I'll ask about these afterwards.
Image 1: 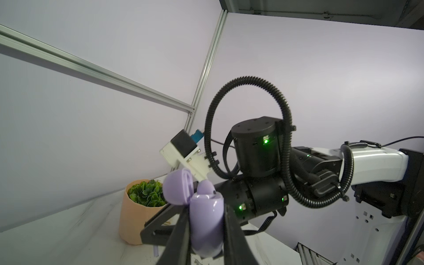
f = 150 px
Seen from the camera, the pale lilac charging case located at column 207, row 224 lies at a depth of 3.1 inches.
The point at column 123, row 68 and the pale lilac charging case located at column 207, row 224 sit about 20.7 inches from each other.
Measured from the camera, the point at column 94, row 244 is 14.7 inches away.
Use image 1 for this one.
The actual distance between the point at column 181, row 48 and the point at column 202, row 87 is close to 10.2 inches.
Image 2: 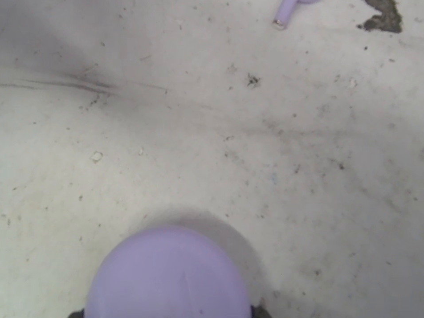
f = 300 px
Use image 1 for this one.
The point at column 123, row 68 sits 18.5 inches from the camera.
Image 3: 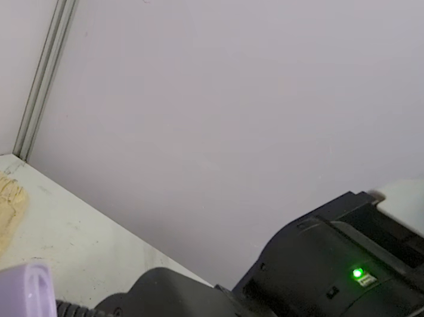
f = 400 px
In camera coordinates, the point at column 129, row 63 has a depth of 31.3 inches.
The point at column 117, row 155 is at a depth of 32.5 inches.
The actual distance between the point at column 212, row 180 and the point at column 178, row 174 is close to 2.6 inches.
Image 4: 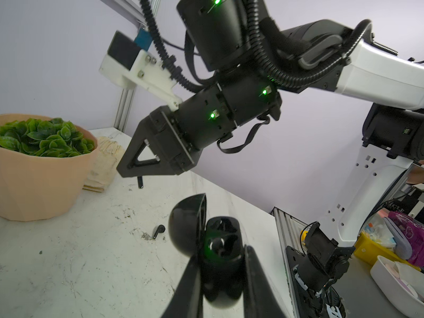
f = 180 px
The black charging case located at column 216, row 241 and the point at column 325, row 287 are 18.8 inches apart.
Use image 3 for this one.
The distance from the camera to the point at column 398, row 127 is 28.6 inches.
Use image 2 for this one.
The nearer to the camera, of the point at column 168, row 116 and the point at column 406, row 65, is the point at column 168, row 116.
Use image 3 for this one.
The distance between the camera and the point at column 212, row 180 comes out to 31.3 inches.
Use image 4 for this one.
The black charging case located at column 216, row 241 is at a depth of 3.3 inches.
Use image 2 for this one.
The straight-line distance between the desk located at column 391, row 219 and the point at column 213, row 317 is 3.1 inches.
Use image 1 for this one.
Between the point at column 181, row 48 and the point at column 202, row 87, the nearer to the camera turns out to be the point at column 181, row 48.
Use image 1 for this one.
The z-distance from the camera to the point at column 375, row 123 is 23.7 inches.
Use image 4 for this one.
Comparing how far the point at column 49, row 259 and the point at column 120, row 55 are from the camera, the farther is the point at column 49, row 259.
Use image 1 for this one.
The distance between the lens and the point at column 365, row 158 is 9.3 inches.
